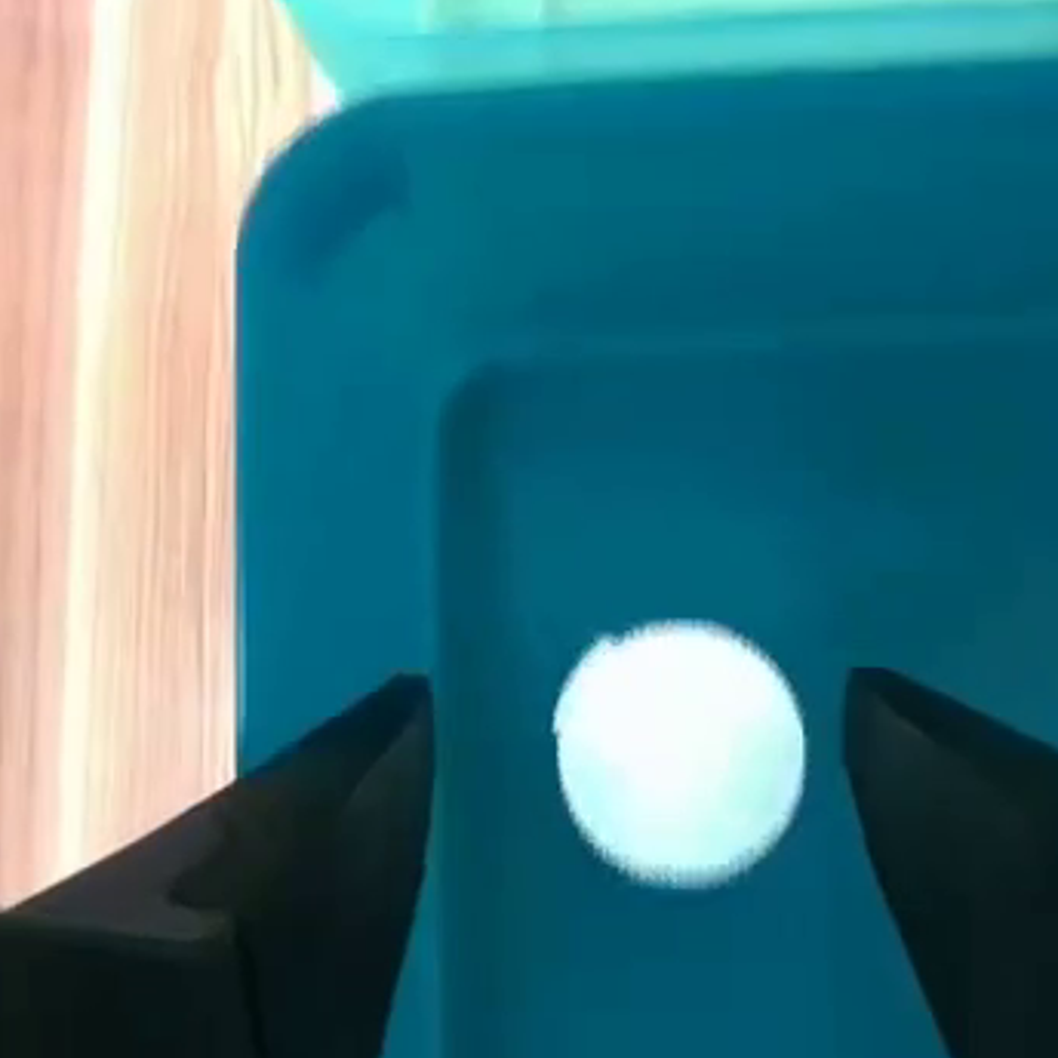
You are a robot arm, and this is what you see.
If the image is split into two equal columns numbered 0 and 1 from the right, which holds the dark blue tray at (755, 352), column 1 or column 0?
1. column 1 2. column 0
2
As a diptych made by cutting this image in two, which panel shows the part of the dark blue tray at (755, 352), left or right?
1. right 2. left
1
